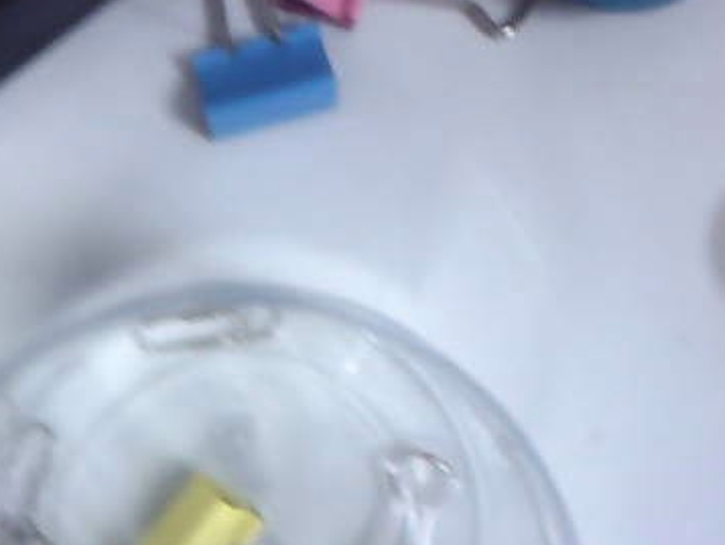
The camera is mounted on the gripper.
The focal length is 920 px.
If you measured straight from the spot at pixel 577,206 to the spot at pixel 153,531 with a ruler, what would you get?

10.6 cm

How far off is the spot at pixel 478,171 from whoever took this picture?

18.9 cm

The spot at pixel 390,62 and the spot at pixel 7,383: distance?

9.9 cm

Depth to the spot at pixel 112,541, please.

17.7 cm

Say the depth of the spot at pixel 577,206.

19.1 cm

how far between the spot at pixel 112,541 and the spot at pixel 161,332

4.3 cm

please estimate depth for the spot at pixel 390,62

18.8 cm

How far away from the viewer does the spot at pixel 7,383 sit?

17.6 cm

